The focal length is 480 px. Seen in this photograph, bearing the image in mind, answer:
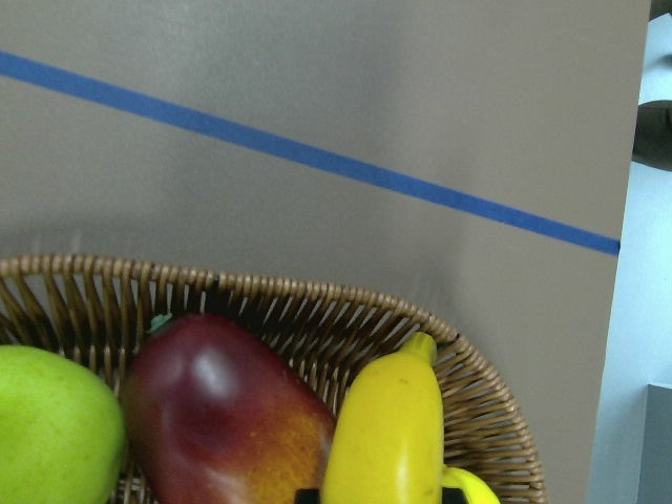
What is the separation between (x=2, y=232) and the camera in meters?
0.209

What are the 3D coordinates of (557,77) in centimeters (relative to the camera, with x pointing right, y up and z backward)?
(14.0, 11.0, -30.8)

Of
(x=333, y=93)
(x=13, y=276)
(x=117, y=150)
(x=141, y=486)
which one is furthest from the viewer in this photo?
(x=333, y=93)

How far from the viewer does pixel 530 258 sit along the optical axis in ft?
0.958

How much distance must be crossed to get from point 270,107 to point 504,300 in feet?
0.564

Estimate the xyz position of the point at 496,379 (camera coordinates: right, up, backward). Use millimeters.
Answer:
(77, -62, -233)

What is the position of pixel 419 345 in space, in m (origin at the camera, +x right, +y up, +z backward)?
(0.034, -0.040, -0.201)

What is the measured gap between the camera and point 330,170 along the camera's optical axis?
25.7cm

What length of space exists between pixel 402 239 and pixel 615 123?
176mm

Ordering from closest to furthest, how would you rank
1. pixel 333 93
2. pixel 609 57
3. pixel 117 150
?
pixel 117 150, pixel 333 93, pixel 609 57

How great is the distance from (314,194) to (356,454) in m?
0.145

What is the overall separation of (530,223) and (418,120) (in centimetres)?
9.3

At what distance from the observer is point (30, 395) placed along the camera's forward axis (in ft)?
0.517

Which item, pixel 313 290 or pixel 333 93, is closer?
pixel 313 290

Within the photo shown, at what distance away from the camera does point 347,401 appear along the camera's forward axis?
0.160 meters

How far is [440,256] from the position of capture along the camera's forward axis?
0.274 m

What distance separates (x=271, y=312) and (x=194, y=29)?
145 mm

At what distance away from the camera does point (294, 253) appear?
0.248 meters

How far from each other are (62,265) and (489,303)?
0.218 m

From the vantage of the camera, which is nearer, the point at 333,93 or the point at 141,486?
the point at 141,486

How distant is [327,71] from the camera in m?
0.261

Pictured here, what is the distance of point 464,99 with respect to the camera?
0.938 feet
